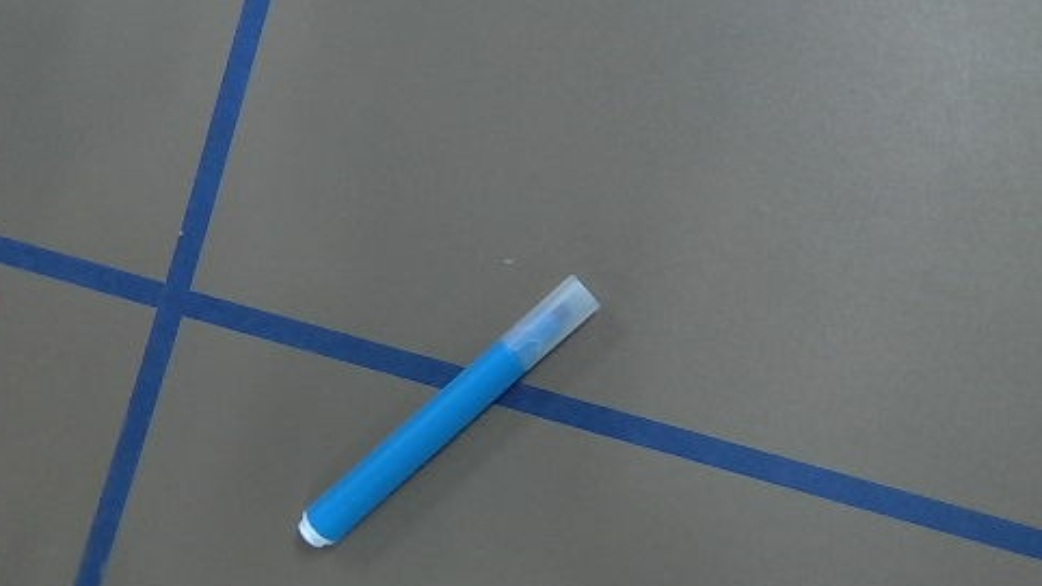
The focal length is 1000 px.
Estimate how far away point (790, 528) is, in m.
0.347
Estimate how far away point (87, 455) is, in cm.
37.1
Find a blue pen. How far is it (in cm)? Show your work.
Location: (567, 308)
Endpoints: (306, 540), (584, 290)
Size in the image = √((584 − 306)² + (540 − 290)²) = 374 px
Real size ≈ 13.1 cm
Depth = focal length × real size / size in the image = 1000 × 13.1 / 374 = 35.0 cm
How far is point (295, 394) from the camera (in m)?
0.367
